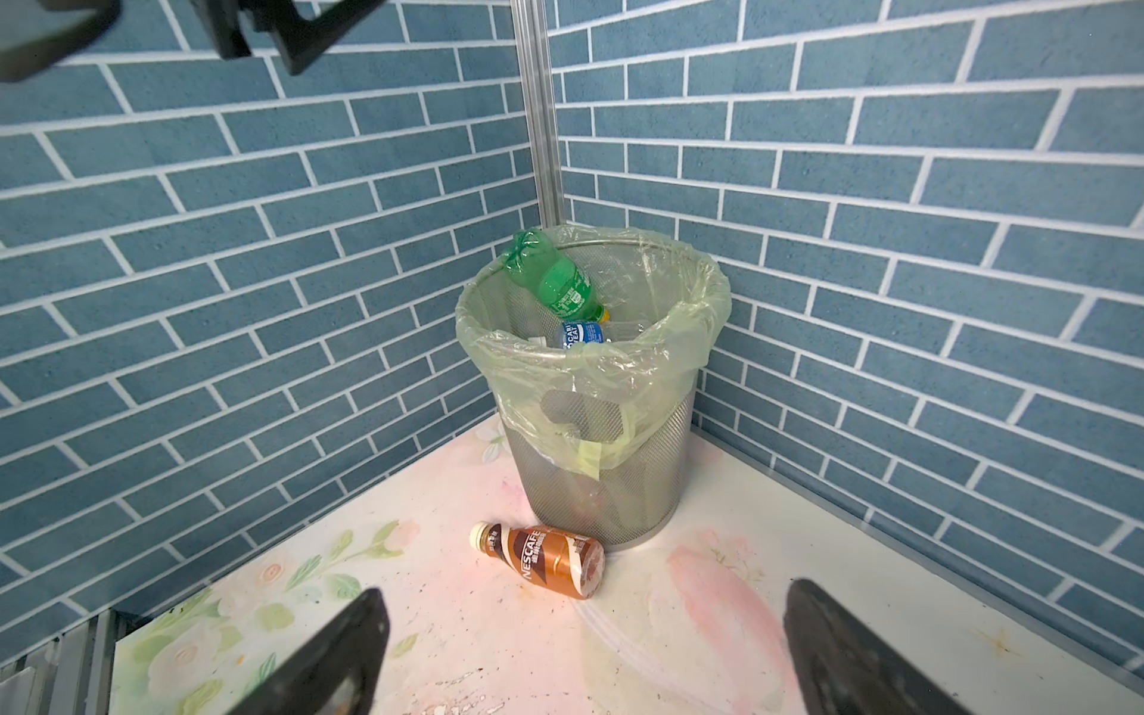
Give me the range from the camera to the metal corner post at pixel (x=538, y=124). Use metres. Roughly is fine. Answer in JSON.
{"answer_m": 0.64}
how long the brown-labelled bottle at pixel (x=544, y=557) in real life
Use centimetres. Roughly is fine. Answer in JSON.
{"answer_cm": 17}
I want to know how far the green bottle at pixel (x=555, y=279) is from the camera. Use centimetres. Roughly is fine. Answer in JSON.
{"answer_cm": 49}
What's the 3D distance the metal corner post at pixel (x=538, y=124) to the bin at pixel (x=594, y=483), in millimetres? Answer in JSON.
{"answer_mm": 532}
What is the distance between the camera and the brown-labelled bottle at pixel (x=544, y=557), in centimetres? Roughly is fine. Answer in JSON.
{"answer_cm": 43}
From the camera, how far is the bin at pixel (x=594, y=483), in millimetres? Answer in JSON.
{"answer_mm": 419}
